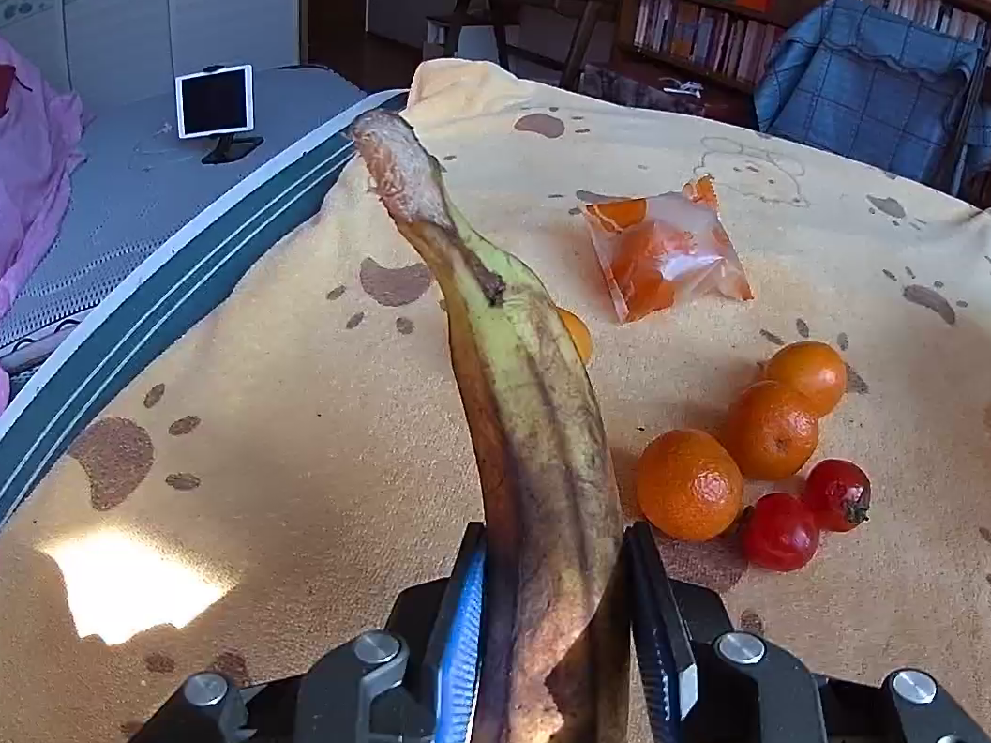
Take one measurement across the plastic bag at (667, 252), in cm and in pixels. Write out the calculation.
Actual size ≈ 5.7 cm
Edges: (656, 196), (678, 303)
Size in pixels = √((678 − 656)² + (303 − 196)²) = 109 px
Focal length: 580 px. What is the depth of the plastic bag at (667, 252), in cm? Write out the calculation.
Depth = focal length × actual size / size in pixels = 580 × 5.7 / 109 = 30.3 cm
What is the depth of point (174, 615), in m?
0.153
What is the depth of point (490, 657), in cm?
9.4
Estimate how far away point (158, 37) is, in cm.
230.7
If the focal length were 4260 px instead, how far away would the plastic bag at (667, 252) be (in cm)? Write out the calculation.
Depth = focal length × actual size / size in pixels = 4260 × 5.7 / 109 = 222.8 cm
